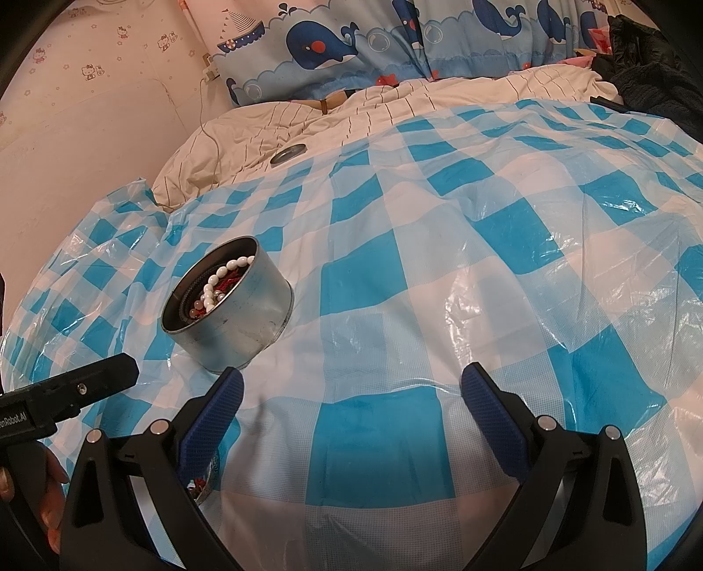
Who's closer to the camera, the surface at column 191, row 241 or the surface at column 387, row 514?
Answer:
That would be the surface at column 387, row 514.
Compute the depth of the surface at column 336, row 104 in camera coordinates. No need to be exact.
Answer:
Roughly 0.79 m.
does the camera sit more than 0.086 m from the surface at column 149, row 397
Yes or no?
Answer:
Yes
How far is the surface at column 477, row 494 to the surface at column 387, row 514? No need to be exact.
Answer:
approx 0.03 m
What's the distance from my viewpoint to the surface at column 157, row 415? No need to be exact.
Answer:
Approximately 0.16 m.
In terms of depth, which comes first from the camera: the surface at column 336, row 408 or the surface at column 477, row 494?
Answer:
the surface at column 477, row 494
